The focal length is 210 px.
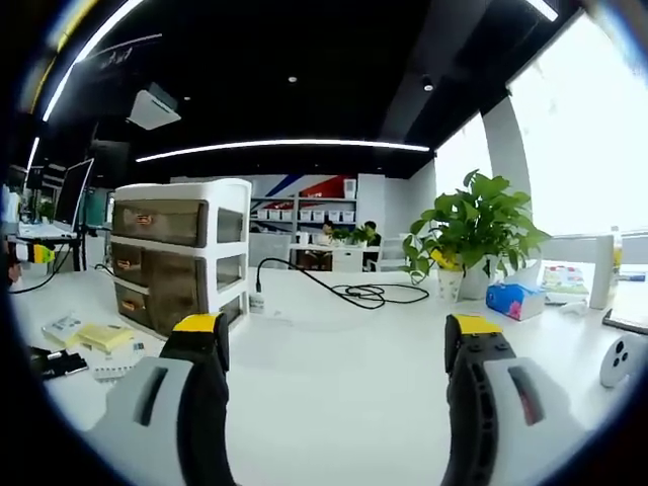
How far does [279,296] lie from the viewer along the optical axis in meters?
0.542

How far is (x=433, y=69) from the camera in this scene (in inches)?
63.84

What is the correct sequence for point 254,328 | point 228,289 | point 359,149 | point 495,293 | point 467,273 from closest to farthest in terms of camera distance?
point 228,289 → point 254,328 → point 495,293 → point 467,273 → point 359,149

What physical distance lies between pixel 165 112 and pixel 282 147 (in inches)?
97.74

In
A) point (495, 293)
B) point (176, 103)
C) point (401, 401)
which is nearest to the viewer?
point (401, 401)

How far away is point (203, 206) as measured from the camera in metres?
0.225

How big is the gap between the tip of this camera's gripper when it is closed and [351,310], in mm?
366

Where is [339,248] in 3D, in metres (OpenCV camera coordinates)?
(0.092, 0.302, 2.932)

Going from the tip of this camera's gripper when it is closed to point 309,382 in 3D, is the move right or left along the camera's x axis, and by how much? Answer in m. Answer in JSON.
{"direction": "left", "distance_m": 0.039}

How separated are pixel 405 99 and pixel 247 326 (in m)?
2.893

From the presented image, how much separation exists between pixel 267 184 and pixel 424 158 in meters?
3.741

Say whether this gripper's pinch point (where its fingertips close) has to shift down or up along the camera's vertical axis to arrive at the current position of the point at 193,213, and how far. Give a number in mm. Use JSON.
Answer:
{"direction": "up", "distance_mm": 72}

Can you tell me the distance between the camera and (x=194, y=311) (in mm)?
217

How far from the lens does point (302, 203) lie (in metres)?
5.125

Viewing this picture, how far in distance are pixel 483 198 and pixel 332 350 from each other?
527mm

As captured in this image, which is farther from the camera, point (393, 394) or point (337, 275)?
point (337, 275)

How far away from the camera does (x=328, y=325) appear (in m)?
0.374

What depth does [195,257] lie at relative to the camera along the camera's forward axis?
220 mm

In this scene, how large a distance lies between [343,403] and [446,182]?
12.128 feet

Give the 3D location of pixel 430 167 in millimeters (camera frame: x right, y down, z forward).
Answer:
(1889, -1140, 3728)

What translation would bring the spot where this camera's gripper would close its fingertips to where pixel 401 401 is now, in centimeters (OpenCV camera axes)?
(6.0, 12.7, 3.1)

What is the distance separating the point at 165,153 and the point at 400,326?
16.962ft

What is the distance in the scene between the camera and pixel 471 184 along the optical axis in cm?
50.4

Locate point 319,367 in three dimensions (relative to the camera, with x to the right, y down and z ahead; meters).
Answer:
(-0.017, 0.181, 0.232)

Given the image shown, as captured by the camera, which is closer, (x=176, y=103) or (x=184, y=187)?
(x=184, y=187)

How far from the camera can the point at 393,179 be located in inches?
199.39
